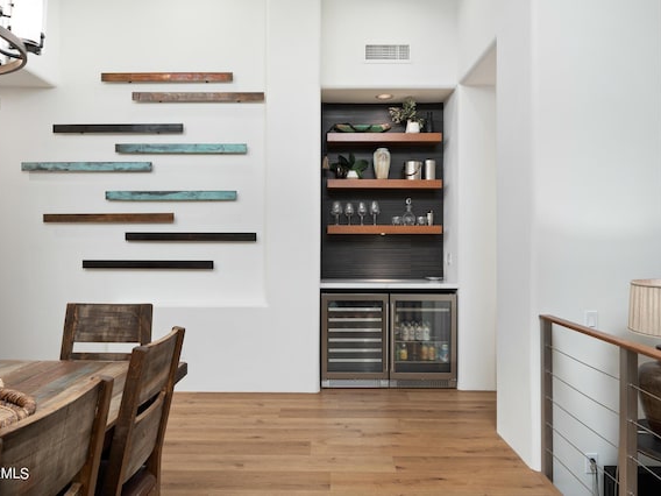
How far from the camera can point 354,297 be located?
4.24m

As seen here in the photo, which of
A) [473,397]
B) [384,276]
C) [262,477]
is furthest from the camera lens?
[384,276]

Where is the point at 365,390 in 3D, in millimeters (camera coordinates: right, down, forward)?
(299, 1208, 4193)

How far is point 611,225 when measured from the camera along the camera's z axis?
2697mm

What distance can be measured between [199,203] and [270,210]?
65 cm

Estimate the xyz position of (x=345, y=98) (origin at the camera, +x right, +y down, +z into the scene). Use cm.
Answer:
(13, -140, 461)

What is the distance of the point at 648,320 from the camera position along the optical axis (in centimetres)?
224

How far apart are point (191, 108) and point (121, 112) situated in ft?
2.00

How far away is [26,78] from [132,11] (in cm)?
105

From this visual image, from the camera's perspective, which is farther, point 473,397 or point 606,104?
point 473,397

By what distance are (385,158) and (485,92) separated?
1013mm

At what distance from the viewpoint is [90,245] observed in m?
4.22

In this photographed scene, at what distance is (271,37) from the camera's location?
163 inches

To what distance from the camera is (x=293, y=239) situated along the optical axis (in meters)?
4.14

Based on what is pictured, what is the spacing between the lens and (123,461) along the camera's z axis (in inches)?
51.2

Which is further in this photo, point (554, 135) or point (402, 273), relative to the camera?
point (402, 273)

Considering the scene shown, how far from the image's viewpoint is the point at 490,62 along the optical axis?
3.71 m

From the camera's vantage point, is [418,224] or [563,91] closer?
[563,91]

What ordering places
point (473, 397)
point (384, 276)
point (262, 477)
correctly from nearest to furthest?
point (262, 477), point (473, 397), point (384, 276)

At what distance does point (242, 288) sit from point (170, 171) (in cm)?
119

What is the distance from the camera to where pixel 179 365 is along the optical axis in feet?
6.43

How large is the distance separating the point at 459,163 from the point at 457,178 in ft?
0.42

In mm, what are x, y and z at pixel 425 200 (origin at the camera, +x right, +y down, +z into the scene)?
(910, -453, 4772)
